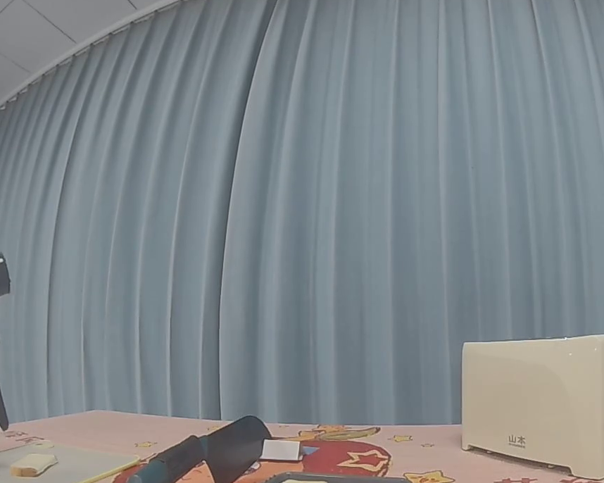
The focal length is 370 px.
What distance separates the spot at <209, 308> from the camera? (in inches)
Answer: 56.8in
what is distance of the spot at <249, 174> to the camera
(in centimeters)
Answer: 153.2cm
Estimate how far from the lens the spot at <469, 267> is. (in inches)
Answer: 44.0in
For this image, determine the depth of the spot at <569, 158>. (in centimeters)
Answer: 109.5cm
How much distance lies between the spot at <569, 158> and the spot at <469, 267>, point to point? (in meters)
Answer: 0.572m
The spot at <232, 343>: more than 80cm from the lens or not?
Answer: yep
